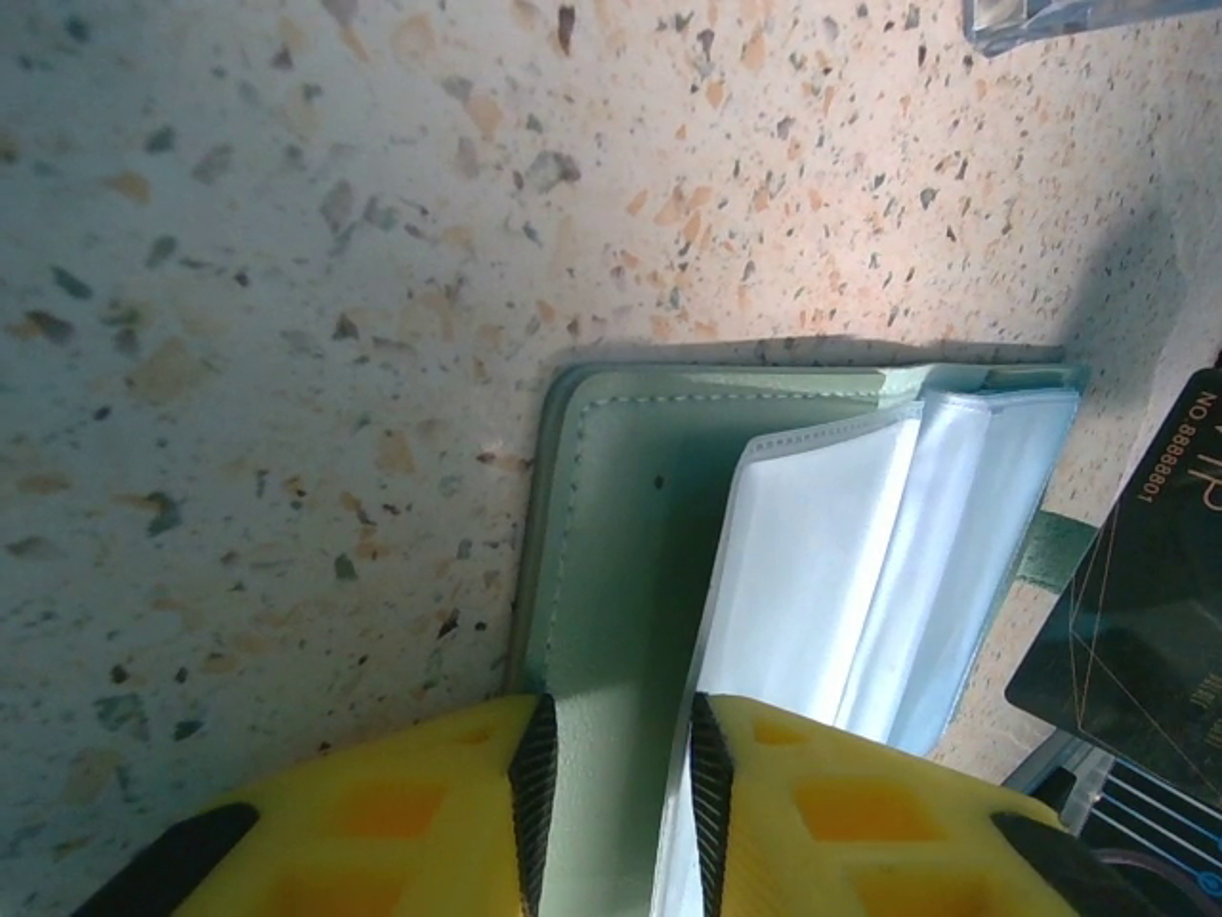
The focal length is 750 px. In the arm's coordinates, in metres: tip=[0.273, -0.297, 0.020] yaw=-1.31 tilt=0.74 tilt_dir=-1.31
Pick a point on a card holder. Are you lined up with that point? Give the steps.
Card holder: at (611, 516)
Going straight down, the gripper lands at: (588, 702)
Error right in the picture ≈ 0.005 m
Error up in the picture ≈ 0.026 m
Picture right, in the arm's axes = (cos(yaw), sin(yaw)) = (cos(-1.31), sin(-1.31)) = (0.258, -0.966)
Picture up, in the arm's axes = (-sin(yaw), cos(yaw)) = (0.966, 0.258)
Move = error right × picture right + error up × picture up = 0.005 × (0.258, -0.966) + 0.026 × (0.966, 0.258) = (0.026, 0.002) m
Goal = tip + move = (0.273, -0.297) + (0.026, 0.002) = (0.299, -0.295) m
Distance to move = √(0.026² + 0.002²) = 0.026 m
Lined up (within 0.02 m)? 0.026 ≥ 0.02, so no
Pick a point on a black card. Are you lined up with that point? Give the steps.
Black card: at (1146, 593)
Going straight down, the gripper lands at: (588, 702)
Error right in the picture ≈ 0.125 m
Error up in the picture ≈ -0.026 m (measured parallel to the ground, though from here the point appears above the landing spot)
Picture right, in the arm's axes = (cos(yaw), sin(yaw)) = (cos(-1.31), sin(-1.31)) = (0.258, -0.966)
Picture up, in the arm's axes = (-sin(yaw), cos(yaw)) = (0.966, 0.258)
Move = error right × picture right + error up × picture up = 0.125 × (0.258, -0.966) + (-0.026) × (0.966, 0.258) = (0.007, -0.127) m
Goal = tip + move = (0.273, -0.297) + (0.007, -0.127) = (0.280, -0.424) m
Distance to move = √(0.007² + (-0.127)²) = 0.127 m
Lined up (within 0.02 m)? 0.127 ≥ 0.02, so no
